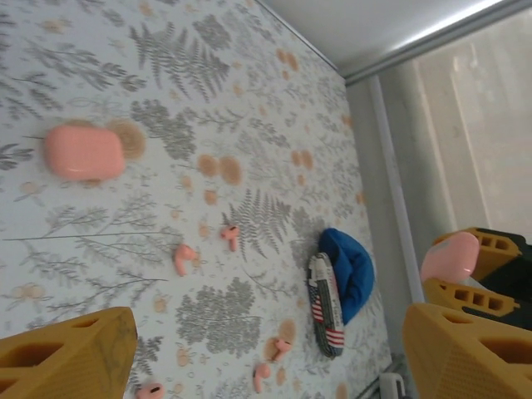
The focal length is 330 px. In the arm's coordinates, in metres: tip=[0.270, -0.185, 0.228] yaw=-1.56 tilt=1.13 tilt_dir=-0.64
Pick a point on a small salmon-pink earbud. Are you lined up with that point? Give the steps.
Small salmon-pink earbud: at (185, 253)
Where the gripper would land if lowered straight down: (20, 323)
Offset right in the picture ≈ 0.129 m
Offset up in the picture ≈ 0.067 m
Picture right, in the arm's axes = (cos(yaw), sin(yaw)) = (cos(-1.56), sin(-1.56)) = (0.011, -1.000)
Picture up, in the arm's axes = (-sin(yaw), cos(yaw)) = (1.000, 0.011)
Move = offset right × picture right + offset up × picture up = 0.129 × (0.011, -1.000) + 0.067 × (1.000, 0.011) = (0.068, -0.128) m
Goal = tip + move = (0.270, -0.185) + (0.068, -0.128) = (0.338, -0.313) m
Length of the move = √(0.068² + (-0.128)²) = 0.145 m
Lined up (within 0.02 m)? 0.145 ≥ 0.02, so no
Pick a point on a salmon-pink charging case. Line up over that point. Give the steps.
Salmon-pink charging case: at (81, 153)
Where the gripper would land if lowered straight down: (20, 323)
Offset right in the picture ≈ 0.009 m
Offset up in the picture ≈ 0.129 m
Picture right, in the arm's axes = (cos(yaw), sin(yaw)) = (cos(-1.56), sin(-1.56)) = (0.011, -1.000)
Picture up, in the arm's axes = (-sin(yaw), cos(yaw)) = (1.000, 0.011)
Move = offset right × picture right + offset up × picture up = 0.009 × (0.011, -1.000) + 0.129 × (1.000, 0.011) = (0.129, -0.008) m
Goal = tip + move = (0.270, -0.185) + (0.129, -0.008) = (0.399, -0.193) m
Length of the move = √(0.129² + (-0.008)²) = 0.129 m
Lined up before the move (within 0.02 m)? 0.129 ≥ 0.02, so no
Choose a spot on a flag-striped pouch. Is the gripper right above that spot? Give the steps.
Flag-striped pouch: at (326, 307)
Where the gripper would land if lowered straight down: (20, 323)
Offset right in the picture ≈ 0.388 m
Offset up in the picture ≈ 0.019 m
Picture right, in the arm's axes = (cos(yaw), sin(yaw)) = (cos(-1.56), sin(-1.56)) = (0.011, -1.000)
Picture up, in the arm's axes = (-sin(yaw), cos(yaw)) = (1.000, 0.011)
Move = offset right × picture right + offset up × picture up = 0.388 × (0.011, -1.000) + 0.019 × (1.000, 0.011) = (0.023, -0.388) m
Goal = tip + move = (0.270, -0.185) + (0.023, -0.388) = (0.293, -0.573) m
Length of the move = √(0.023² + (-0.388)²) = 0.389 m
Lined up (within 0.02 m)? 0.389 ≥ 0.02, so no
